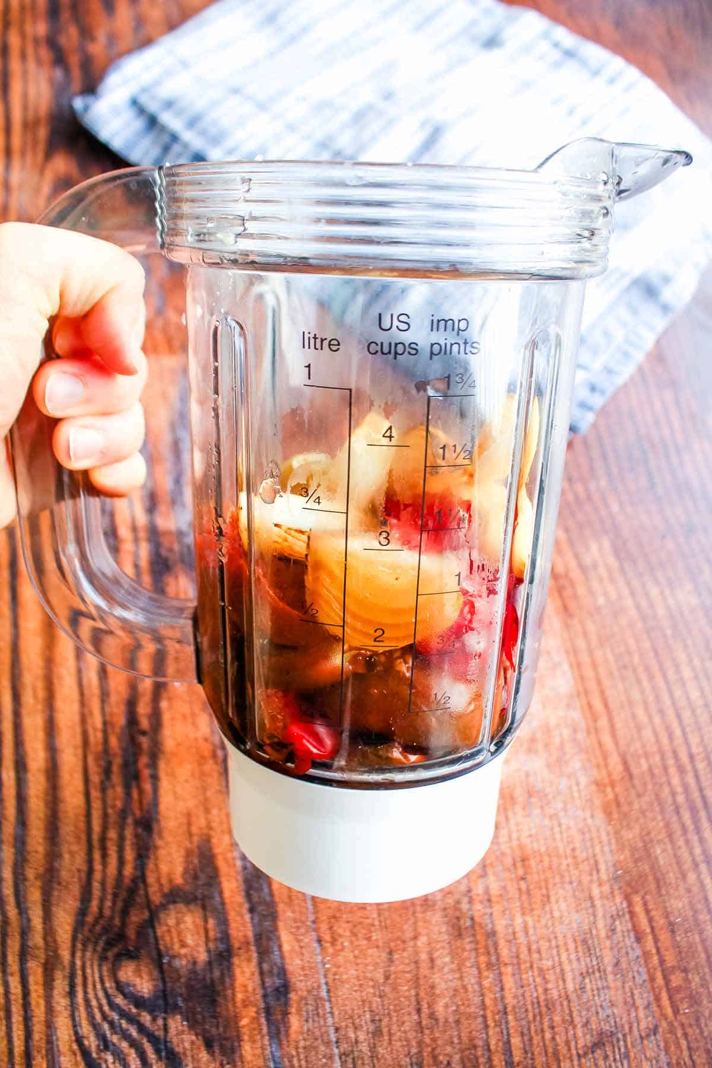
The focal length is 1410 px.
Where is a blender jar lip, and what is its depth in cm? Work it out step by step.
Pixel: (383, 218)
Edge pixels: (156, 208), (610, 224)
Apparent size = √((610 − 156)² + (224 − 208)²) = 454 px
Real size ≈ 12.7 cm
Distance = focal length × real size / apparent size = 1410 × 12.7 / 454 = 39.4 cm
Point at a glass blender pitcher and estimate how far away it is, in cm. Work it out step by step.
Pixel: (353, 486)
Edge pixels: (311, 892), (385, 165)
Apparent size = √((385 − 311)² + (892 − 165)²) = 731 px
Real size ≈ 21.6 cm
Distance = focal length × real size / apparent size = 1410 × 21.6 / 731 = 41.7 cm
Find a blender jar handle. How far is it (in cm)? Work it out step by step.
Pixel: (79, 505)
Edge pixels: (88, 185), (101, 659)
Apparent size = √((101 − 88)² + (659 − 185)²) = 474 px
Real size ≈ 15.9 cm
Distance = focal length × real size / apparent size = 1410 × 15.9 / 474 = 47.3 cm
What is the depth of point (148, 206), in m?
0.437
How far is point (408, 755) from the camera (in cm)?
42.7
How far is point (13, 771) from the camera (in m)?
0.522
